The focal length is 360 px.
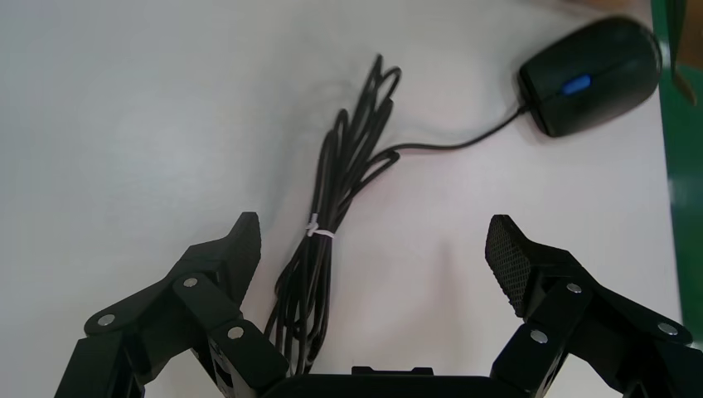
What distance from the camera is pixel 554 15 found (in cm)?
23.6

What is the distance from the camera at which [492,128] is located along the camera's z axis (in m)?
0.222

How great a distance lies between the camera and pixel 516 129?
0.224 meters

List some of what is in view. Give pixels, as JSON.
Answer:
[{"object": "black mouse", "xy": [592, 75]}]

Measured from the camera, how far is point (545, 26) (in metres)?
0.234
